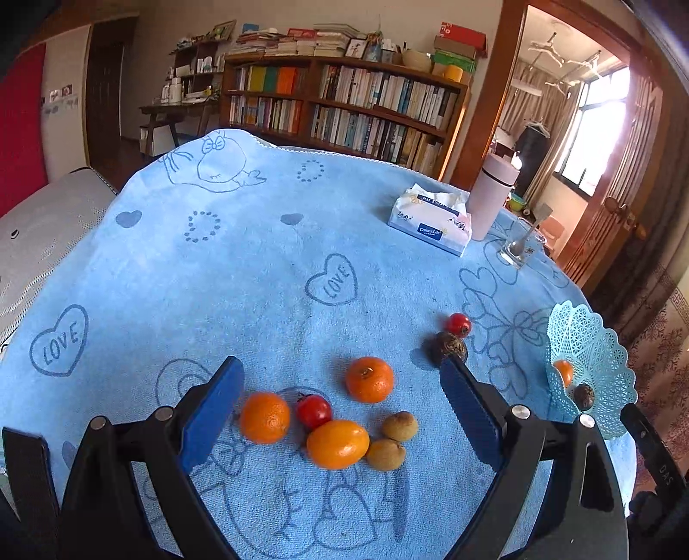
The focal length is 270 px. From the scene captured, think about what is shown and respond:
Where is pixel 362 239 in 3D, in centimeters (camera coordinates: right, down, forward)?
(2.9, -6.1, 36.1)

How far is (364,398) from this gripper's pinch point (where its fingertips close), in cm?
8.3

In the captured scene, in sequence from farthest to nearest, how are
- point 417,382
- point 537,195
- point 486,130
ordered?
point 537,195 → point 486,130 → point 417,382

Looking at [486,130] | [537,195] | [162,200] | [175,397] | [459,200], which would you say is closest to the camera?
[175,397]

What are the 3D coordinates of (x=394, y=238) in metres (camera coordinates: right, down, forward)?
(0.076, -0.067, 0.379)

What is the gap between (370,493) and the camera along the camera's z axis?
0.146m

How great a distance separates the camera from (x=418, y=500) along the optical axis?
145mm

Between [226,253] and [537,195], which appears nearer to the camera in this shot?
[226,253]

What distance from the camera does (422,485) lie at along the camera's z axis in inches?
6.08

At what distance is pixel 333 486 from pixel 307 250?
0.834 feet

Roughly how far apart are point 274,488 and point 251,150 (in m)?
0.522

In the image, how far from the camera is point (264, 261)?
293 mm

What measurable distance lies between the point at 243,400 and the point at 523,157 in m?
4.939

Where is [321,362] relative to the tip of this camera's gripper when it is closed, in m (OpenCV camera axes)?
(-0.018, 0.034, 0.092)

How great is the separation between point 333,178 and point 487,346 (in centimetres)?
38.4

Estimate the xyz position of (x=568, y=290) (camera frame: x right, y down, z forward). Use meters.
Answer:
(0.454, 0.013, 0.388)

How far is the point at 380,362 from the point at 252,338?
11.2 cm

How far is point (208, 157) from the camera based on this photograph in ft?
1.152

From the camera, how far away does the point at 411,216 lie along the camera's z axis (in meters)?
0.375

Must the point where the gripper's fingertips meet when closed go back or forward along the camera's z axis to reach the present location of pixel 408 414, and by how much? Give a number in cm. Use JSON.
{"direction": "forward", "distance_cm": 5.2}

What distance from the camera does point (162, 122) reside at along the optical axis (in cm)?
196.8

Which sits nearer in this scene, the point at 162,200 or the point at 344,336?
the point at 344,336

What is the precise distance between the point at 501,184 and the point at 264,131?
160.1 cm

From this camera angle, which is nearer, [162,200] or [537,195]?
[162,200]

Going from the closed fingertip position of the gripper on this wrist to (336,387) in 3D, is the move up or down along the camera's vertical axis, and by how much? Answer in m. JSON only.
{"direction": "down", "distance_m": 0.052}

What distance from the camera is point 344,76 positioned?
110.3cm

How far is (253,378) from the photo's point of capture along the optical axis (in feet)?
0.649
